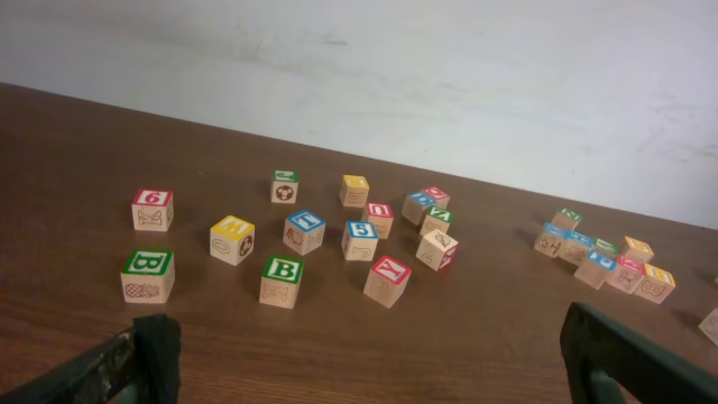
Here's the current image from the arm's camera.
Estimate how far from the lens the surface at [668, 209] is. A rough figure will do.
26 inches
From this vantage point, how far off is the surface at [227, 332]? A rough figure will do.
11 inches
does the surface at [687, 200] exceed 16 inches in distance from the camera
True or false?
true
